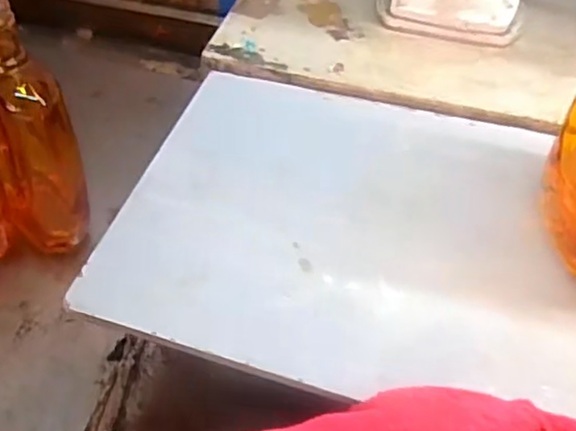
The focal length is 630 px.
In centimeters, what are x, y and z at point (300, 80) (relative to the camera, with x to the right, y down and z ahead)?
(0.5, -9.5, 47.8)

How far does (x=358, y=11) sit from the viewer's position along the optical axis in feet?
1.775

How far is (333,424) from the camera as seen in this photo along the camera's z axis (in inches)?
10.89

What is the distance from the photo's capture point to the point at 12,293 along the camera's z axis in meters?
0.471

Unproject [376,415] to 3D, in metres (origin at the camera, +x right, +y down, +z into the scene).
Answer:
(0.038, 0.088, 0.270)

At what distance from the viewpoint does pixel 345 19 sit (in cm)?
53.3

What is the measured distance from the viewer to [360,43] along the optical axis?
1.678 feet

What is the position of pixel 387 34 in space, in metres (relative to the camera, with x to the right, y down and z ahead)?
(0.071, -0.134, 0.520)

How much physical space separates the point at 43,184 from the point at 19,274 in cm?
7.8

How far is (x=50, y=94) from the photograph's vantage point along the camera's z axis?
43.6 centimetres

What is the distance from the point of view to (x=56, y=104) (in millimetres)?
438

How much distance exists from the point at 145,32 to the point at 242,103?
34.5cm

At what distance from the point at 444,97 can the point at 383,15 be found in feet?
0.332

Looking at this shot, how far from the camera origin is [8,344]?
0.438 metres

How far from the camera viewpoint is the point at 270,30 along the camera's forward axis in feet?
1.691
